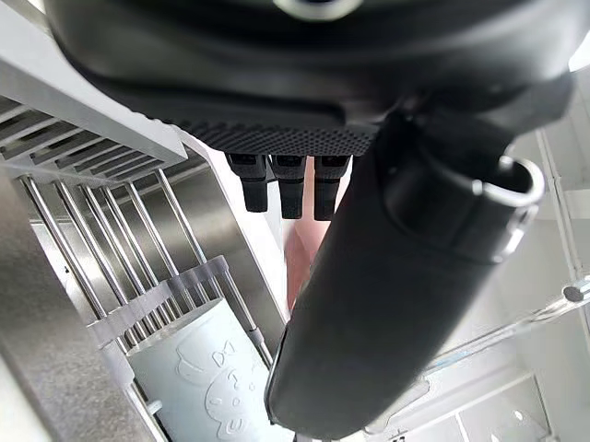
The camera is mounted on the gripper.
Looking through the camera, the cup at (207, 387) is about 0.185m away.
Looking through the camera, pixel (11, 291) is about 0.081m away.
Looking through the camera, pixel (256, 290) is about 0.430m away.
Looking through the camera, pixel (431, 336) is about 0.056m away.
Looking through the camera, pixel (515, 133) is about 0.046m away.
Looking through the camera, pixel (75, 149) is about 0.166m away.
